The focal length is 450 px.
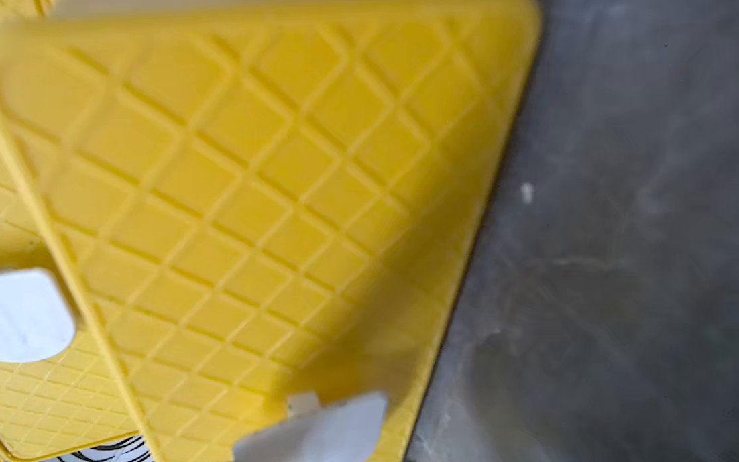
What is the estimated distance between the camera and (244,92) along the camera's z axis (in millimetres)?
56

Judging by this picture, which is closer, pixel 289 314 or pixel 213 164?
pixel 213 164

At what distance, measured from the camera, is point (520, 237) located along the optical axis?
82mm

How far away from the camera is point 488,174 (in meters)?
0.08

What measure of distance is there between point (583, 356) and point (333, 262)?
0.135 ft

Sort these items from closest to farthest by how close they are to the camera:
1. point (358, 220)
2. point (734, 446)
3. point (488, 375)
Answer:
point (734, 446) → point (358, 220) → point (488, 375)

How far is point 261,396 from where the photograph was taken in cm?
9.5

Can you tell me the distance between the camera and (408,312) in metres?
0.10

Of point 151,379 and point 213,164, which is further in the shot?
point 151,379

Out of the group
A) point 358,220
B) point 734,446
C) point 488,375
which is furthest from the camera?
point 488,375

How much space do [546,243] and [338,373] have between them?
0.167 ft

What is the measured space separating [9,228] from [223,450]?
79 mm

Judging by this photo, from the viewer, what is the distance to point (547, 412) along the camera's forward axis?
3.27 inches

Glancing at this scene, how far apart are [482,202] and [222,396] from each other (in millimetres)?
63

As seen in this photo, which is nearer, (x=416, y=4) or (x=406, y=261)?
(x=416, y=4)

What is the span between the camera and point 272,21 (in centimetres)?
5.2

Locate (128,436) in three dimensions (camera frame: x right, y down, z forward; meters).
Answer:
(-0.108, 0.085, 0.188)

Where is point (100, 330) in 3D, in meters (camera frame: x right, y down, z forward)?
(-0.044, 0.015, 0.069)

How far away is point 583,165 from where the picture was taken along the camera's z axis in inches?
2.66

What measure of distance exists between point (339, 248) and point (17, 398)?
153 mm

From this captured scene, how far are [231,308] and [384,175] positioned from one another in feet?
0.11

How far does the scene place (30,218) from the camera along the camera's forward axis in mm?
109

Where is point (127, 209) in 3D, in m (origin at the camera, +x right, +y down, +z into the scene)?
(-0.034, -0.003, 0.058)
